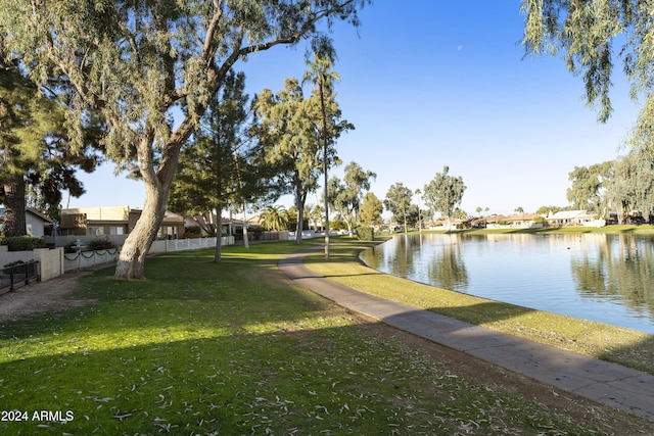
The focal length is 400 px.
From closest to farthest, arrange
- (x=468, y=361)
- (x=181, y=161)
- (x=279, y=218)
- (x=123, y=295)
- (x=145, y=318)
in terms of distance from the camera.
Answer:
(x=468, y=361) < (x=145, y=318) < (x=123, y=295) < (x=181, y=161) < (x=279, y=218)

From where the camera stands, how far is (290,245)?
51625 mm

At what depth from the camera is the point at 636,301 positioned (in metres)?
16.2

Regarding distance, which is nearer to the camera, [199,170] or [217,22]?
[217,22]

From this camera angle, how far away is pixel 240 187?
93.9 ft

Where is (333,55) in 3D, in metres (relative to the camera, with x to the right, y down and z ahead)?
(0.30, -7.41, 18.27)

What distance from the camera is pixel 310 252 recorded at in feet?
132

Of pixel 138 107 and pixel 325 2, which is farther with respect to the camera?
pixel 325 2

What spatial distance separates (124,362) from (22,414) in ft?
5.99

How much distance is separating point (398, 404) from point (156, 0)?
51.9 ft

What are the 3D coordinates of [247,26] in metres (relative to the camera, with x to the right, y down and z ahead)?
(-3.05, -7.41, 15.44)

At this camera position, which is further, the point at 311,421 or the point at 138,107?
the point at 138,107

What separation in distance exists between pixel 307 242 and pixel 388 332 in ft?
162

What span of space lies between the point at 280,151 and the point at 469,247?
27709mm

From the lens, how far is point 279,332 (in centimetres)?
923

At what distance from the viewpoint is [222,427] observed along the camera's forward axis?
14.4 feet

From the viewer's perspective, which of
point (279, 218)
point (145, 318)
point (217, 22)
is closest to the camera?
point (145, 318)

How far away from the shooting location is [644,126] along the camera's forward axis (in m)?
8.68

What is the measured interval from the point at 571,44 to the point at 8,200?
27.8 m

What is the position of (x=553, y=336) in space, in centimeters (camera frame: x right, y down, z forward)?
(555, 291, 982)

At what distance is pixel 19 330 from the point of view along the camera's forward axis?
311 inches

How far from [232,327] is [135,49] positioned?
429 inches

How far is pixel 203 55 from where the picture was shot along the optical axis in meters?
15.7
